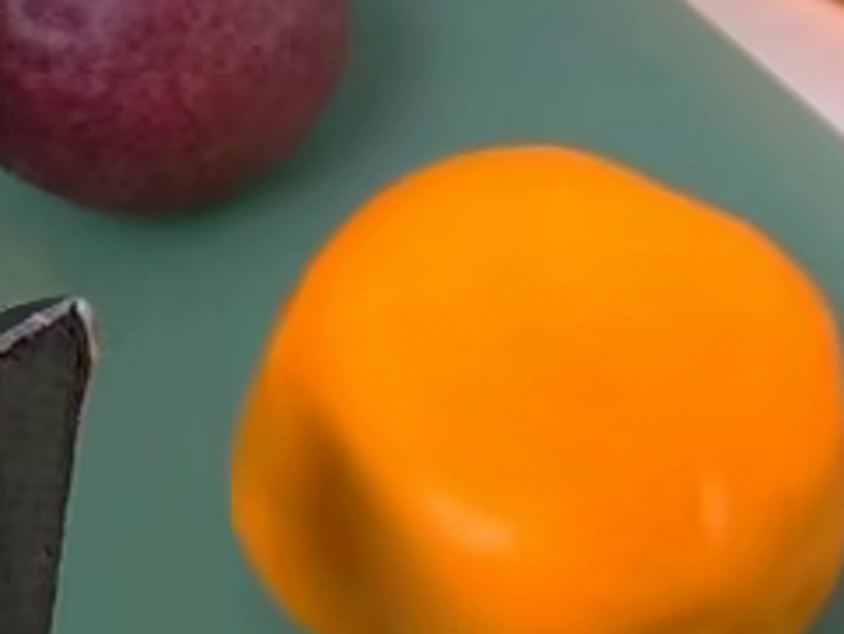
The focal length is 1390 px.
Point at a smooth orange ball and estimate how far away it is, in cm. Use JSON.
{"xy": [548, 446], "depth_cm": 13.9}
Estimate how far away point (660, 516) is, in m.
0.14
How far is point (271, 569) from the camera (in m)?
0.15
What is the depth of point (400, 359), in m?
0.14
